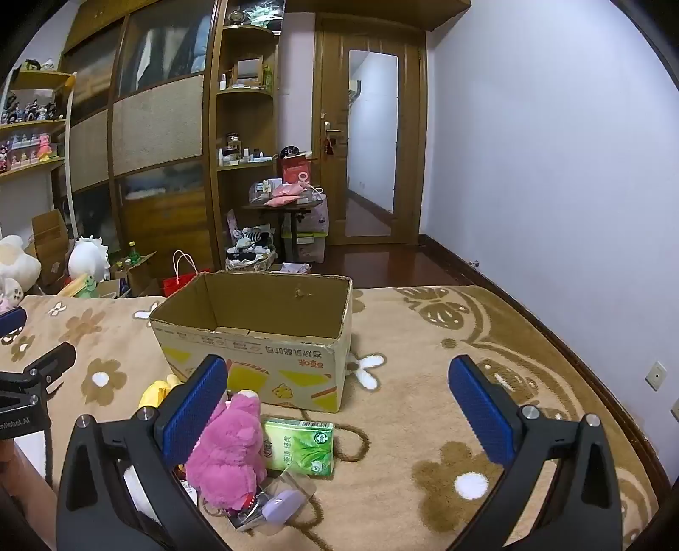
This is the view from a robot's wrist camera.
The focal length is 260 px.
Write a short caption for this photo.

A gripper reaches over a patterned blanket with an empty cardboard box and a few small items on it.

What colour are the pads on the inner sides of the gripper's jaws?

Dark blue

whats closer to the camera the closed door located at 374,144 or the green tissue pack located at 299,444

The green tissue pack.

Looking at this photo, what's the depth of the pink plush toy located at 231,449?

16.1 cm.

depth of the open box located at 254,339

23.7 cm.

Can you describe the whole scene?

A gripper with two black jaws is held over a tan blanket with a flower pattern, where an open cardboard box sits near a pink plush toy, a green packet and other small items. Behind it are a wooden cabinet with shelves, a small table piled with things, and a wooden door with a tall mirror or glass panel. A plain pale wall runs along the right side.

